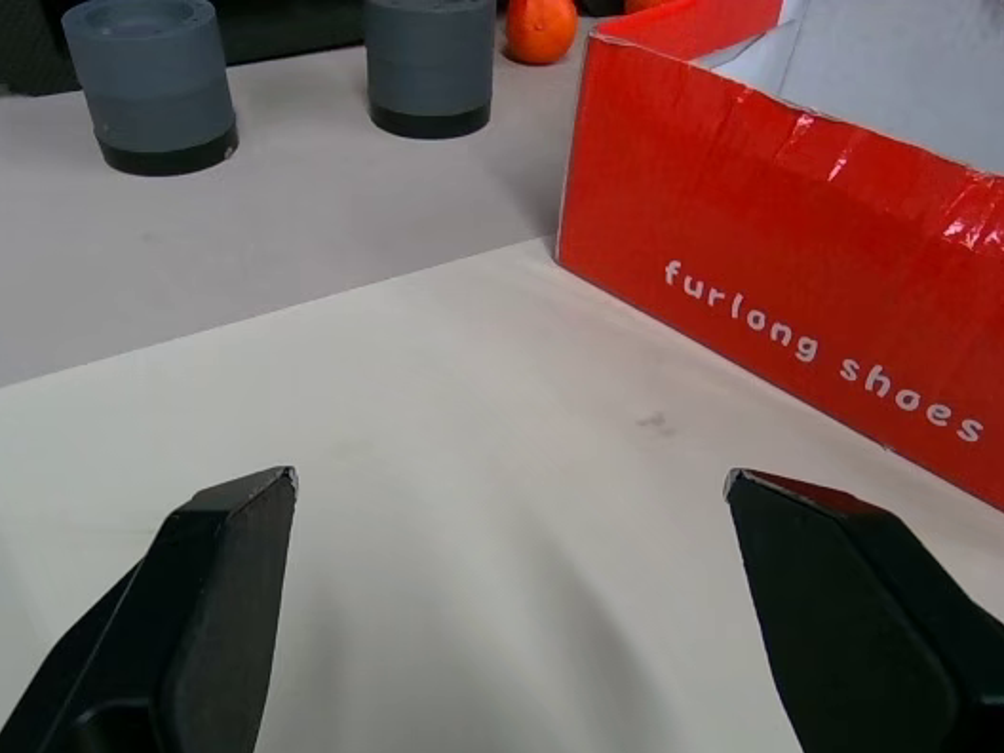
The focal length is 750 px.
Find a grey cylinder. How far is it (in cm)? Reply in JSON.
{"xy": [145, 56], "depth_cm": 31.0}
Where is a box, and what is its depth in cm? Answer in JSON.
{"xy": [877, 274], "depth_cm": 20.8}
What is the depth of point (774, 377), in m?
0.247
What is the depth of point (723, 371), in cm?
25.3
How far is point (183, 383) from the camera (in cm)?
24.2
